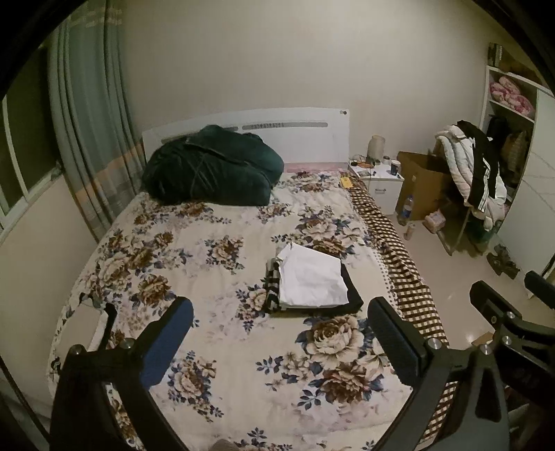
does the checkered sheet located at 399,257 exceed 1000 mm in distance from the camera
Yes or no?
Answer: No.
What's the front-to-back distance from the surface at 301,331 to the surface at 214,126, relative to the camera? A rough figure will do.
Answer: Around 684 mm.
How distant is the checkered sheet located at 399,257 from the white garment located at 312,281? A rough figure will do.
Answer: Around 448 mm.
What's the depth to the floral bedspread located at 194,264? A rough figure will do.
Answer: Around 860 mm.
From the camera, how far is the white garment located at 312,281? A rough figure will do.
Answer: Around 685 mm.
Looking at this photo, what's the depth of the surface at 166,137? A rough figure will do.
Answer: Around 1468 mm.
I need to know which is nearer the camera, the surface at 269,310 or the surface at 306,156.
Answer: The surface at 269,310.
